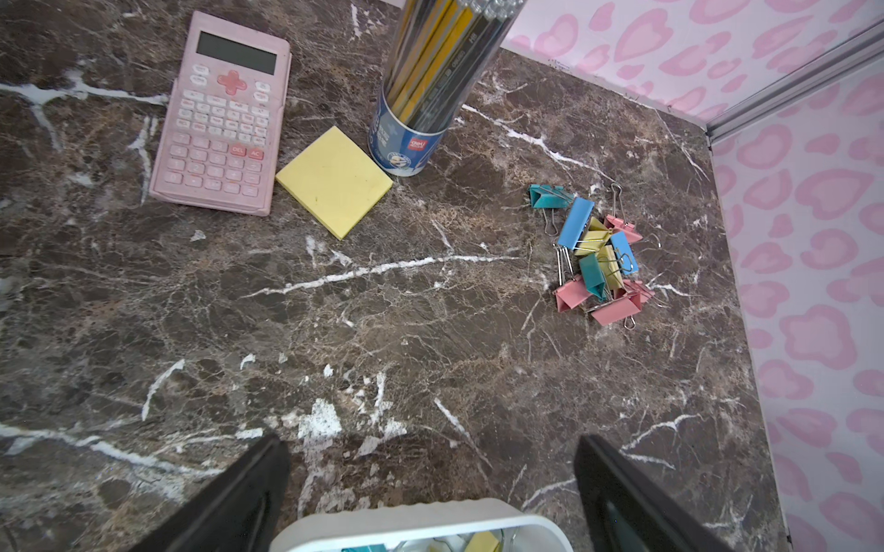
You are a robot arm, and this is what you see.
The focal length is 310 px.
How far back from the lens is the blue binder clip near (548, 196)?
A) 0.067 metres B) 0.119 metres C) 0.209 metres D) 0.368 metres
D
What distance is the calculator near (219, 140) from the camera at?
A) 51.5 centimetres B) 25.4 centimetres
B
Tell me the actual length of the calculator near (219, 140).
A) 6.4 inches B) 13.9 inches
A
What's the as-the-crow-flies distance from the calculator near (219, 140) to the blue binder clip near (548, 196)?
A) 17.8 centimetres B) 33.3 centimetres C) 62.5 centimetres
B
